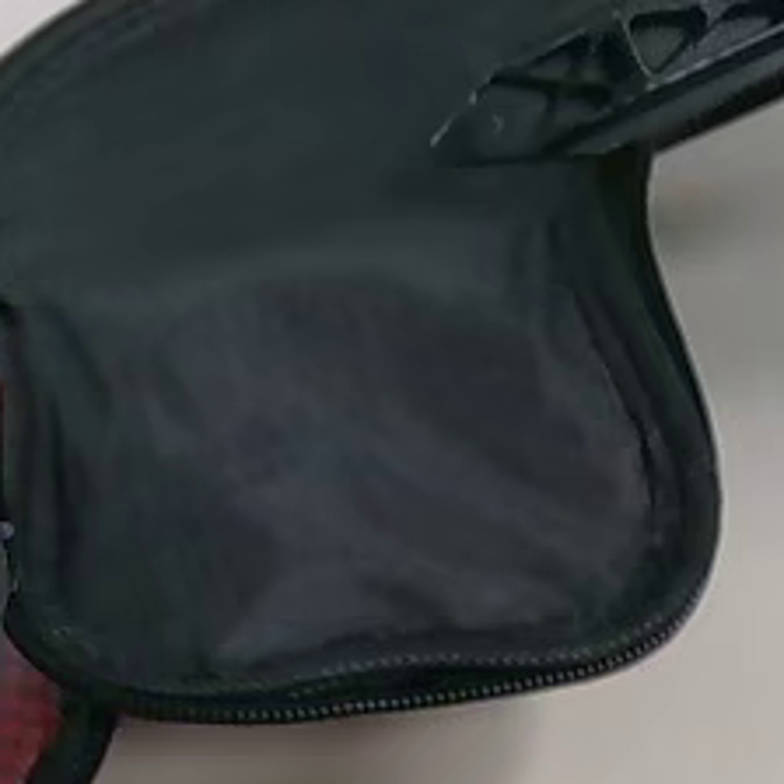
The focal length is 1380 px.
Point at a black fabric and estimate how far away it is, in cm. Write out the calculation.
Position in the image: (355, 428)
Endpoints: (1, 376), (649, 260)
Size in the image = √((649 − 1)² + (376 − 260)²) = 658 px
Actual size ≈ 12.3 cm
Depth = focal length × actual size / size in the image = 1380 × 12.3 / 658 = 25.8 cm
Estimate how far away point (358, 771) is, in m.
0.226
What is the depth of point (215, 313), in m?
0.259
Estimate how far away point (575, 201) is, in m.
0.274
